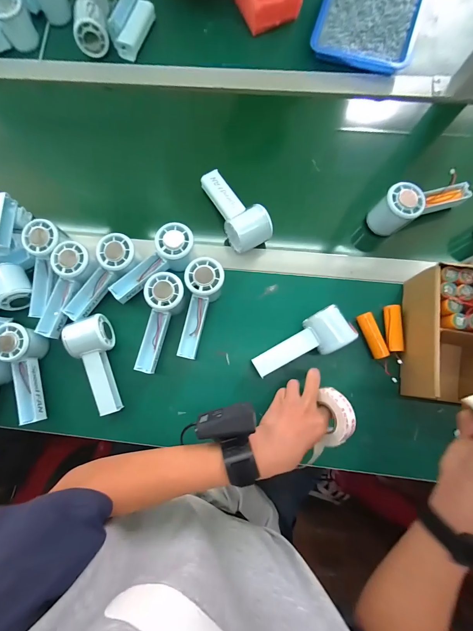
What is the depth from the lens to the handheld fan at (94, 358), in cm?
42.9
